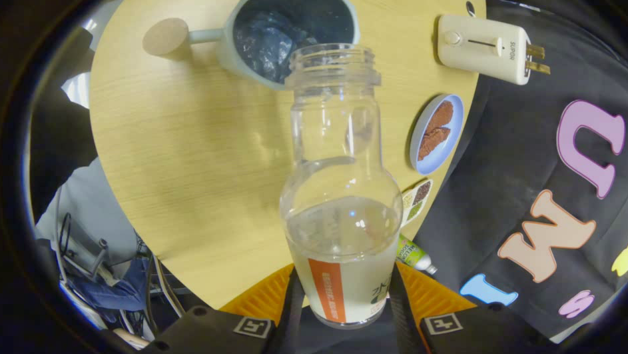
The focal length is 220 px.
* **pixel [220, 149] z distance from camera:** 222 millimeters.
* **pixel [311, 86] z distance from camera:** 78 millimeters.
* **estimated depth of pixel [481, 131]:** 606 millimeters.
* **pixel [271, 159] depth (from camera):** 260 millimeters.
* **pixel [351, 223] or pixel [477, 157] in front:** Pixel [351, 223].
